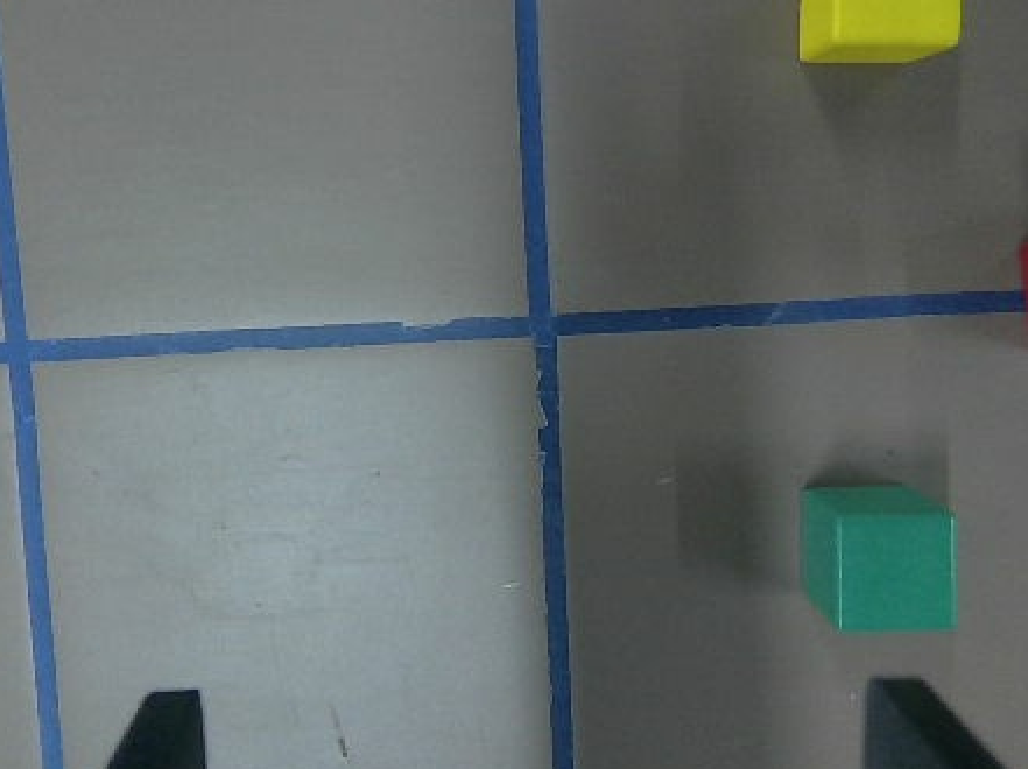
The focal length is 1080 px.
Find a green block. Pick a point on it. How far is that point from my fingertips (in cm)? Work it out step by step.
Where the fingertips would meet: pixel (526, 708), depth ≈ 16.0 cm
Green block: pixel (879, 562), depth ≈ 43.9 cm
Ahead = object depth - fingertip depth = 43.9 - 16.0 = 27.9 cm
Right of the fingertips ≈ 16.5 cm
Down from the fingertips ≈ 4.1 cm
Distance = sqrt(ahead^2 + right^2 + down^2) = sqrt(27.9^2 + 16.5^2 + 4.1^2) = 32.7 cm
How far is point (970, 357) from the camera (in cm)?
48.1
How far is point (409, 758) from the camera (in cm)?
50.6
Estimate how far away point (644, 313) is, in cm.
48.3
